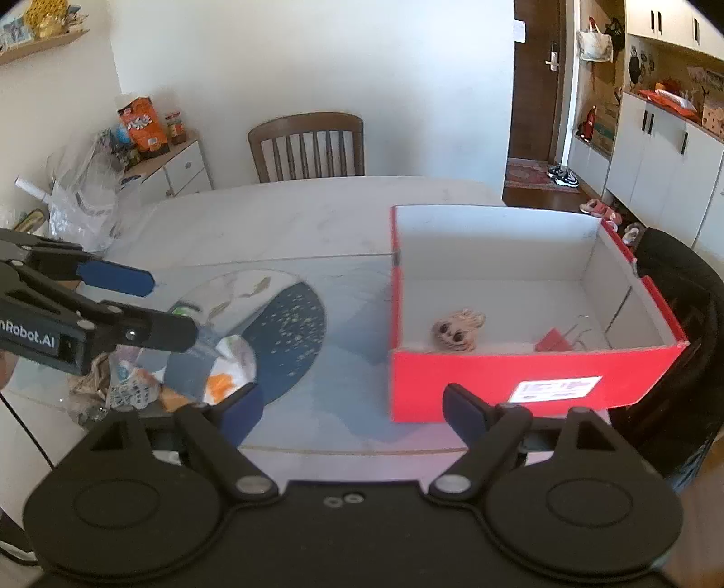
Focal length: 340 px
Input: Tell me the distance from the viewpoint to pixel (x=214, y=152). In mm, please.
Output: Estimated at 1262 mm.
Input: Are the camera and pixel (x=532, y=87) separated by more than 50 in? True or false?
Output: true
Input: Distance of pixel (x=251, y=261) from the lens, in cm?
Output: Its depth is about 50.2 cm.
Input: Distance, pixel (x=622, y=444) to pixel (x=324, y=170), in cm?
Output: About 140.2 cm apart.
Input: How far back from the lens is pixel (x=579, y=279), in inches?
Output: Depth: 15.8 in.
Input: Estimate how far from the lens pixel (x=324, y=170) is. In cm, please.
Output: About 130.8 cm from the camera.
